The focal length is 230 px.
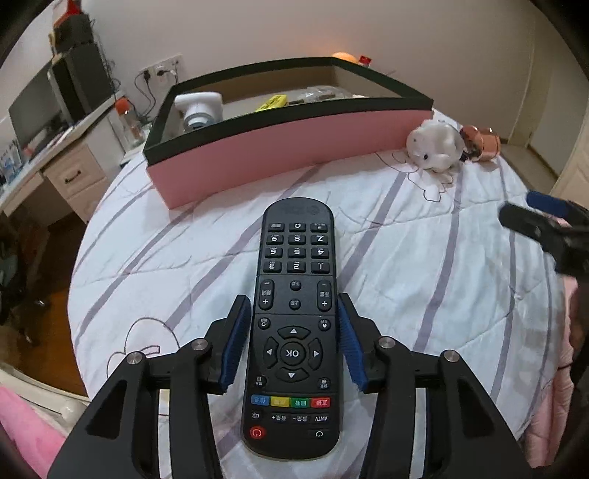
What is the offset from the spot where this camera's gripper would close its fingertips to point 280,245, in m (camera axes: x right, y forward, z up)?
(-0.005, 0.000, 0.033)

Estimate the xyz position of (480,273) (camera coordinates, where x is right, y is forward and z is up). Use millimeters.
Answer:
(137, 119, -23)

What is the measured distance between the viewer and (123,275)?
0.135 metres

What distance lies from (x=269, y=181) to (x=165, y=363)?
0.152 m

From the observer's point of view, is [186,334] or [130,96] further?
[130,96]

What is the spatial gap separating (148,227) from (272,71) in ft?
1.003

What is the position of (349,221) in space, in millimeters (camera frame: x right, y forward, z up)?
(42, 153, 14)

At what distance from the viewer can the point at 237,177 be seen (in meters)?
0.176

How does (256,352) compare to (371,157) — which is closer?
(256,352)

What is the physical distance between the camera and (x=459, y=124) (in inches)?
10.21

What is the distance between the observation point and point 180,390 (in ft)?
0.176

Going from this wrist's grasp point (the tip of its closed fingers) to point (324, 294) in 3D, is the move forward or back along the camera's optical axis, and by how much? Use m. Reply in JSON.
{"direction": "back", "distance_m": 0.018}

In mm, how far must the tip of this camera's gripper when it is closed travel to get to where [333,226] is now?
53

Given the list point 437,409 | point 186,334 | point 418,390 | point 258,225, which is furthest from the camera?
point 258,225

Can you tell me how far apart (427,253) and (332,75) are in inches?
13.80

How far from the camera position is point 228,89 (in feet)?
0.950

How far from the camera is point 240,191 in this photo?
178 millimetres

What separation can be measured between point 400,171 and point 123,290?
24.8cm

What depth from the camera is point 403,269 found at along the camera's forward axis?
0.424 feet

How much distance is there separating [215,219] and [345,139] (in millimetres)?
129

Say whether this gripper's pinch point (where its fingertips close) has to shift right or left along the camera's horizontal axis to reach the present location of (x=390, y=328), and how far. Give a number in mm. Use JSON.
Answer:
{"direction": "right", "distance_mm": 56}

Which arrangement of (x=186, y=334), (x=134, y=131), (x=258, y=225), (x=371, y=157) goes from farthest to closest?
(x=134, y=131) > (x=371, y=157) > (x=258, y=225) > (x=186, y=334)

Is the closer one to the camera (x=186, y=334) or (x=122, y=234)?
(x=186, y=334)

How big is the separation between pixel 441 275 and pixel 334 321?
82 millimetres

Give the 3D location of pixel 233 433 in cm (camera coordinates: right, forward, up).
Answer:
(-2.7, 8.0, -9.4)

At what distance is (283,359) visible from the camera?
0.308ft

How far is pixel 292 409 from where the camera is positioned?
8.0cm
